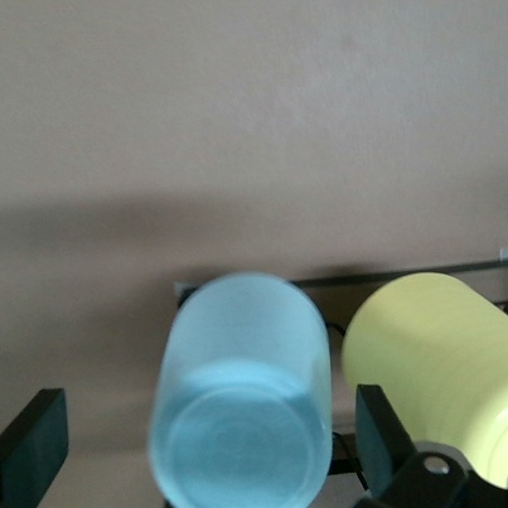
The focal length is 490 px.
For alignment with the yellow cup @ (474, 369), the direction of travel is right.
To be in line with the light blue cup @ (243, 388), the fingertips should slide 0.010 meters right.
